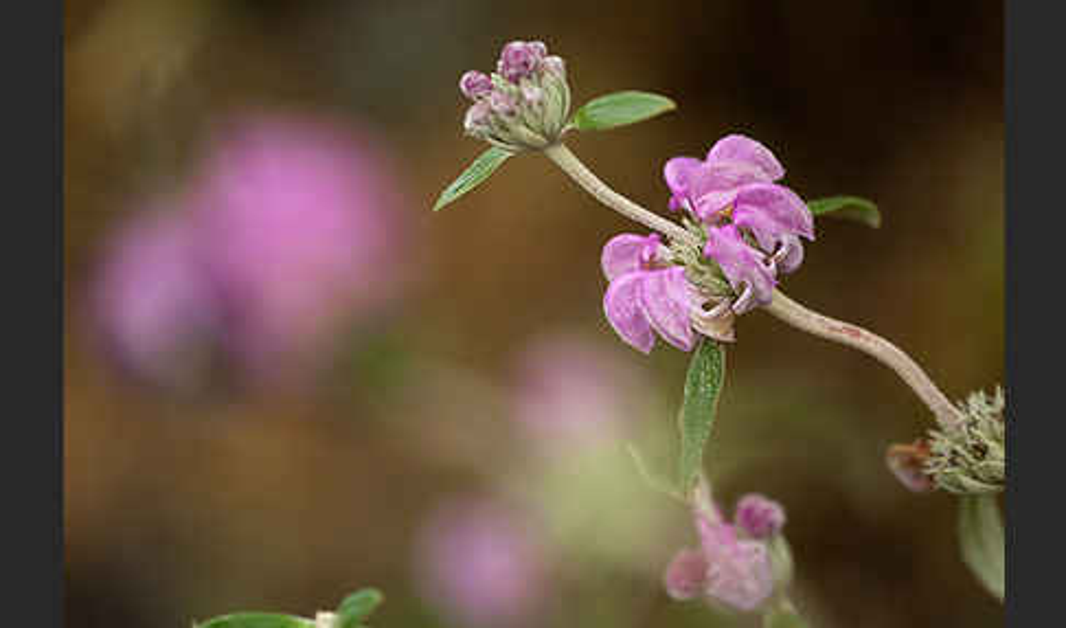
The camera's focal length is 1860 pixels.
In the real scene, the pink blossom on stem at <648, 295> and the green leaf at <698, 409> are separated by 2.7 cm, point to point.
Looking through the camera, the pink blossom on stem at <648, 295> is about 40.9 cm away.
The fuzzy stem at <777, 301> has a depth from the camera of 41.1 cm.
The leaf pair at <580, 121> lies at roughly 42.6 cm from the camera.
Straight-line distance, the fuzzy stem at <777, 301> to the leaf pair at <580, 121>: 6.2 cm.
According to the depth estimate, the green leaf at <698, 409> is 40.7 cm from the camera.
